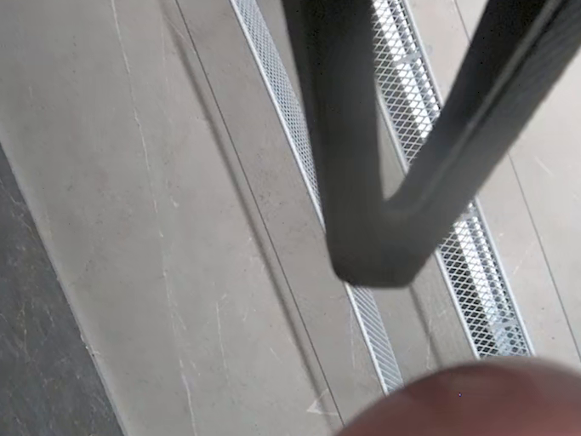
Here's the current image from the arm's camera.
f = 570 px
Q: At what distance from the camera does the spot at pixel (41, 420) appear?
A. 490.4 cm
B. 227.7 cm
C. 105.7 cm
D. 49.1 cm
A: D
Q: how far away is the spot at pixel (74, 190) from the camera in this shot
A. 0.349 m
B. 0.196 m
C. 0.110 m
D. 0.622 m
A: D
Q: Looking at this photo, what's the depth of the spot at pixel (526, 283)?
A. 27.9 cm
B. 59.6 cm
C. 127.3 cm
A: B
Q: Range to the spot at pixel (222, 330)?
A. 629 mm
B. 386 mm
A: A
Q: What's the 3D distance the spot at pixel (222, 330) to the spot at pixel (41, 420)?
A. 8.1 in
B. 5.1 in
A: A
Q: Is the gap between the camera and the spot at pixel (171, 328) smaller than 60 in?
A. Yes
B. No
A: A
